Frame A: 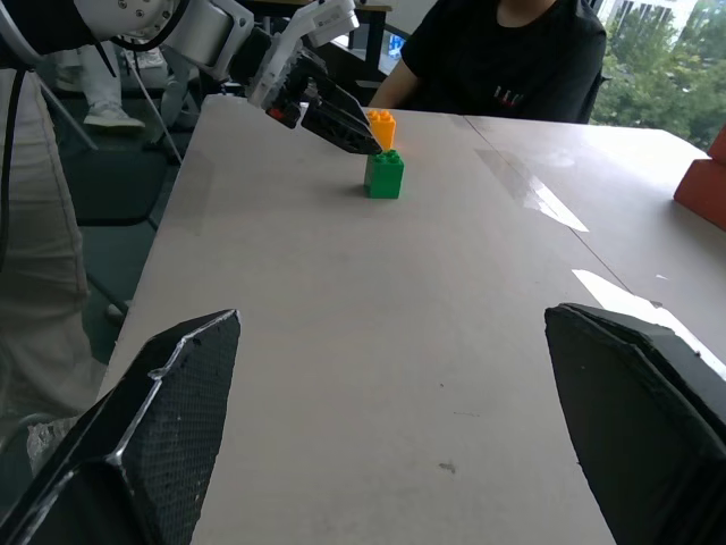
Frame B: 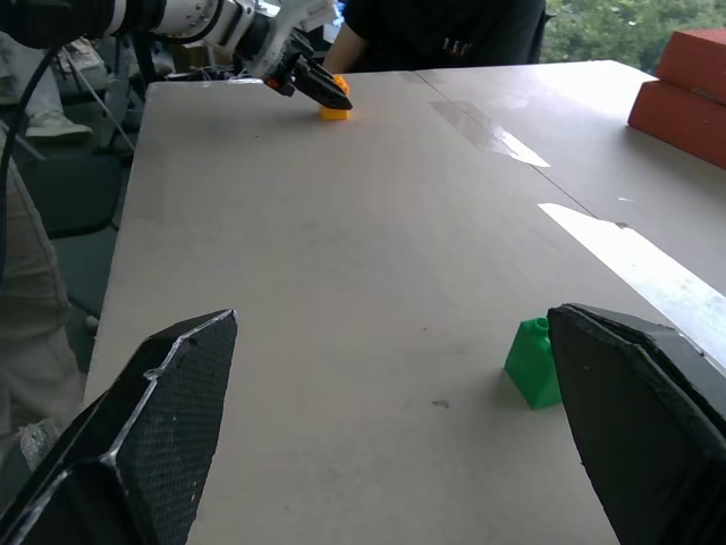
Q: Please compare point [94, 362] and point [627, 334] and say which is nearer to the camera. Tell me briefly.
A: Point [627, 334] is the nearer one.
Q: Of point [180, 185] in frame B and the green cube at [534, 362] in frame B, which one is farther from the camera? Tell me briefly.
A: Point [180, 185] in frame B is further.
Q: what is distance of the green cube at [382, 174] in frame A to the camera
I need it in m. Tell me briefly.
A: Looks like 0.446 meters.
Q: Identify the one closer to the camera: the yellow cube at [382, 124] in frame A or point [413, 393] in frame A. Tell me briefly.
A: Looks like point [413, 393] in frame A.
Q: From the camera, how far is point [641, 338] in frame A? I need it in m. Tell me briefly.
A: Around 0.073 meters.
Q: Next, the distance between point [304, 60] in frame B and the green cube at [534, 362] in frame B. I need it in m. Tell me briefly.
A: Around 0.428 meters, point to point.
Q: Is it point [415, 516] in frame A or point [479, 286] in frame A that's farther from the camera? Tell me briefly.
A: Point [479, 286] in frame A.
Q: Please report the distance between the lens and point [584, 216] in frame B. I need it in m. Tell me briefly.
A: Estimated at 0.387 meters.
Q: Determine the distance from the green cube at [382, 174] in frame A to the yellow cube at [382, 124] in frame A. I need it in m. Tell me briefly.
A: Roughly 0.133 meters.
